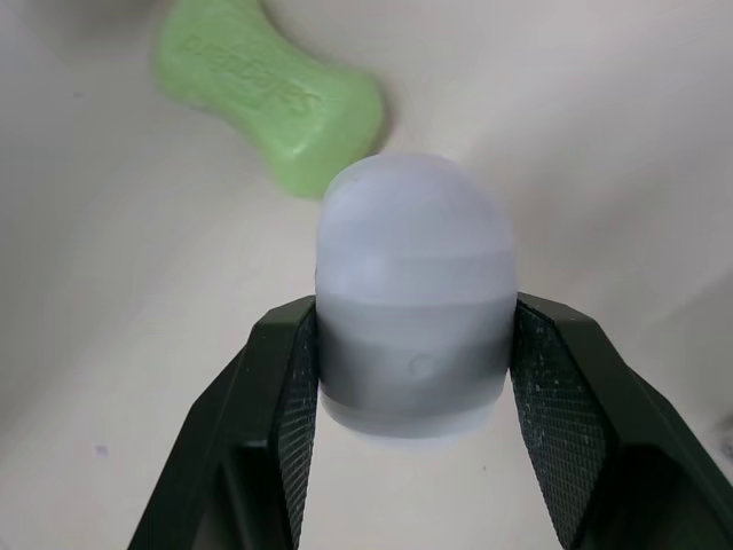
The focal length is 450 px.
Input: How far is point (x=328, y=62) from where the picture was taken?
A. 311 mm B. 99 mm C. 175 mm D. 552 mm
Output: C. 175 mm
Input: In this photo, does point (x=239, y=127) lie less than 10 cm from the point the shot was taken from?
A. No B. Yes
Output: A. No
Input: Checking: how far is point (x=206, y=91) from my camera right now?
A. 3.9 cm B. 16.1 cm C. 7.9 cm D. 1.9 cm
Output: B. 16.1 cm
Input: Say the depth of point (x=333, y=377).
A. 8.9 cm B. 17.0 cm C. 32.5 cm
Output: A. 8.9 cm
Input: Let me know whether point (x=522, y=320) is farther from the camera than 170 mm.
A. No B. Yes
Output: A. No
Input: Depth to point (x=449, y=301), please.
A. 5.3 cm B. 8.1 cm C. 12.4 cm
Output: B. 8.1 cm
